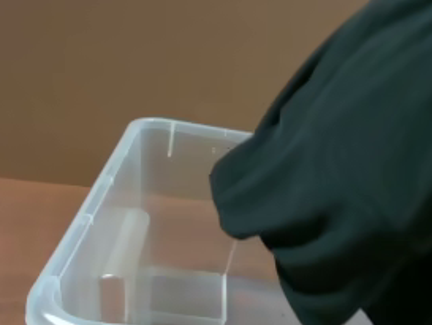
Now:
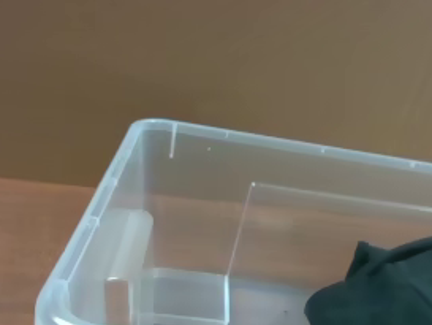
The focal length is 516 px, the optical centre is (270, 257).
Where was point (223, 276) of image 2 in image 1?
[221, 276]
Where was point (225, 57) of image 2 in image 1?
[224, 58]
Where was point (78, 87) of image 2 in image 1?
[78, 88]
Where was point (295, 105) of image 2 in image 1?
hidden
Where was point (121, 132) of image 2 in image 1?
[120, 133]
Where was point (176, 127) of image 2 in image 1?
[174, 126]
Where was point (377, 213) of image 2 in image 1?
hidden
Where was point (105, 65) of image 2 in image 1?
[104, 66]
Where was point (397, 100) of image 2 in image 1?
hidden
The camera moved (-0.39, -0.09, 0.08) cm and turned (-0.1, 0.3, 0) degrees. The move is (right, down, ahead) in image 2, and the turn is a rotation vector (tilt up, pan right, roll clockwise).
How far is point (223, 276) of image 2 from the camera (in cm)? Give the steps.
Same point in image 1: (221, 276)
Lens distortion: small
With the camera's turn undone = (221, 276) rotated by (0.1, -0.3, 0) degrees = (218, 275)
Parallax in x = 218 − 223 = -5 px, too small to triangulate
Depth by eye ≈ 46.0 cm
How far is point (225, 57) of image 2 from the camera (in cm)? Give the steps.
Same point in image 1: (224, 58)
Lens distortion: small
With the camera's turn undone = (224, 58) rotated by (0.1, -0.3, 0) degrees = (221, 57)
Parallax in x = 221 − 225 = -4 px, too small to triangulate
Depth by eye ≈ 53.7 cm
